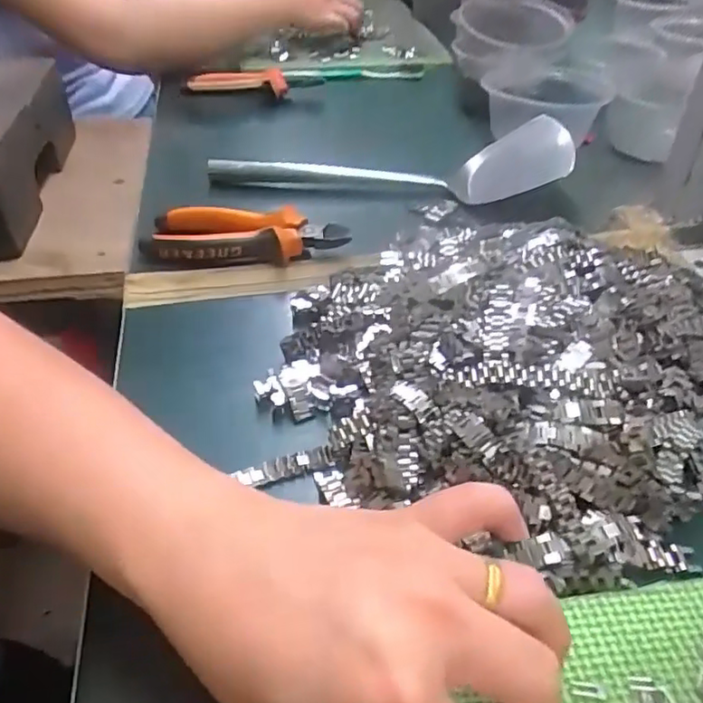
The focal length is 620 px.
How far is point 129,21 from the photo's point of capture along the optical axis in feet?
2.807

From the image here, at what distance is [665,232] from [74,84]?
0.874 meters

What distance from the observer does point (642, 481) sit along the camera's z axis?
0.970 ft

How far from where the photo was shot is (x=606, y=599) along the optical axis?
262mm

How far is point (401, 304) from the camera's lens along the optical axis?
37.0 centimetres

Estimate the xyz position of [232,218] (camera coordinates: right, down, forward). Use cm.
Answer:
(-9.0, -10.1, 46.7)

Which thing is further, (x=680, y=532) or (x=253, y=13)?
(x=253, y=13)

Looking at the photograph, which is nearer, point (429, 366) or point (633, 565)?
point (633, 565)

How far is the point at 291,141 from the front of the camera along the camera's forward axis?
0.749m

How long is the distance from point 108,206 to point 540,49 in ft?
1.586

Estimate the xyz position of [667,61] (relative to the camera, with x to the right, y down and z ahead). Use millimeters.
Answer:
(362, -332, 714)

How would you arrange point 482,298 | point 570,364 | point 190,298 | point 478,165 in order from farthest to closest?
point 478,165, point 190,298, point 482,298, point 570,364

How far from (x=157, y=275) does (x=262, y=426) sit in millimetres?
163

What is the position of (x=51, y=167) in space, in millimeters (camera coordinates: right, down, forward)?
(-285, -174, 581)

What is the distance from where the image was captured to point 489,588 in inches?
7.55

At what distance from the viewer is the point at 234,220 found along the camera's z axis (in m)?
0.466

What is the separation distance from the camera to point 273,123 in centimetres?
71.0

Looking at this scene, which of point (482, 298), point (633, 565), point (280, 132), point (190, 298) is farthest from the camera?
point (280, 132)

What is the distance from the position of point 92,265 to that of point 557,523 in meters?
0.381

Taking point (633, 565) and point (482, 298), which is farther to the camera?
point (482, 298)

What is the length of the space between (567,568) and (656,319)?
17.2cm

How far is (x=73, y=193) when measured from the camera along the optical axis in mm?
569

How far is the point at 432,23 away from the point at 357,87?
35.7 centimetres
